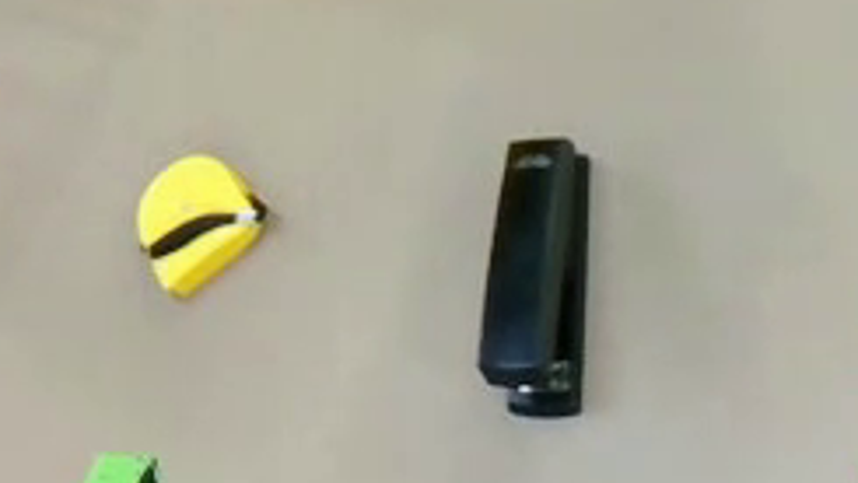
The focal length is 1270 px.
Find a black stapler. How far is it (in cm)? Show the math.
Location: (541, 253)
Edges: (530, 414), (539, 141)
Span in pixels = sqrt((539 - 530)^2 + (414 - 141)^2) = 273 px
Physical span ≈ 11.8 cm
Depth = focal length * physical span / span in pixels = 1270 * 11.8 / 273 = 54.9 cm
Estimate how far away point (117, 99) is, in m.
0.689
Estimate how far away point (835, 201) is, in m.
0.538
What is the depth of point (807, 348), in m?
0.518
